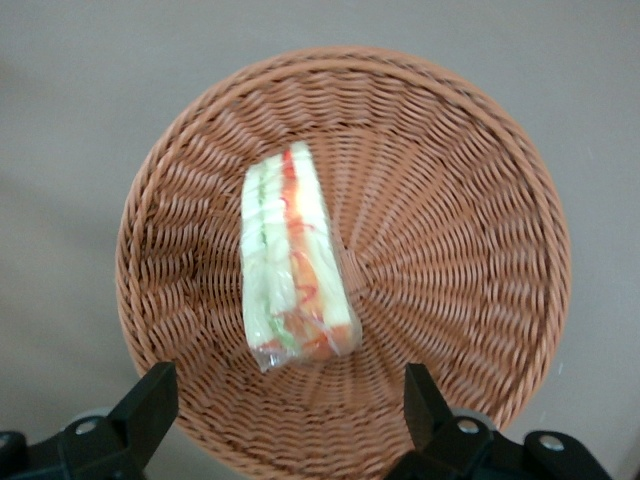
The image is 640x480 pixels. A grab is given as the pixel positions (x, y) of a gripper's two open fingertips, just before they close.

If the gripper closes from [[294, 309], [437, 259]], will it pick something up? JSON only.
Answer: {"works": false, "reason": "finger_hits_object"}

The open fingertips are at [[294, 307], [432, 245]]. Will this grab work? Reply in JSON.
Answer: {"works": false, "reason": "finger_hits_object"}

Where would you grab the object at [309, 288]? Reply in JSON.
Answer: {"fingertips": [[218, 293], [360, 242]]}

